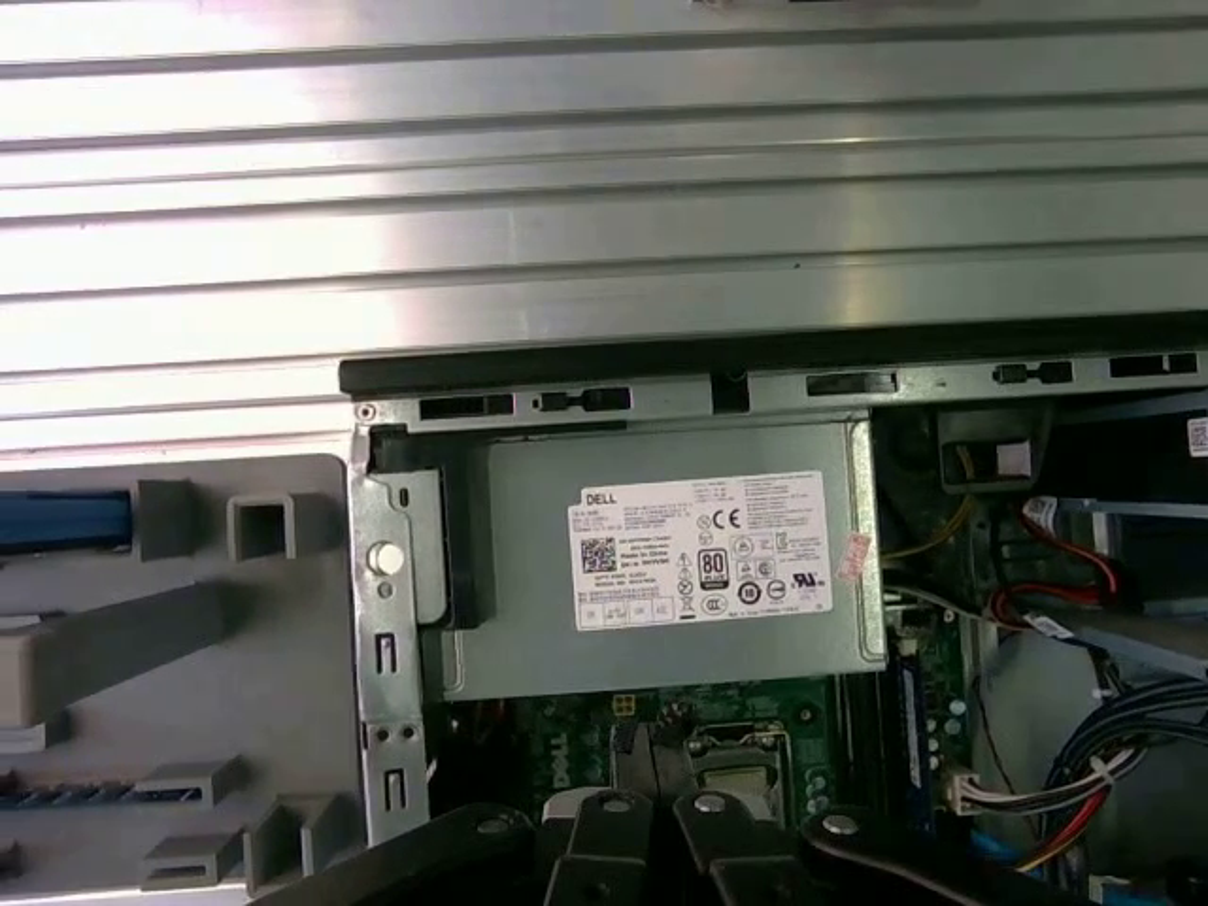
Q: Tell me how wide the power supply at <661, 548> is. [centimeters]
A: The power supply at <661, 548>: about 7.9 cm.
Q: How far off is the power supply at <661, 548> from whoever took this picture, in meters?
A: Estimated at 0.223 m.
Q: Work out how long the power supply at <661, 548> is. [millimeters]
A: My estimate is 125 mm.
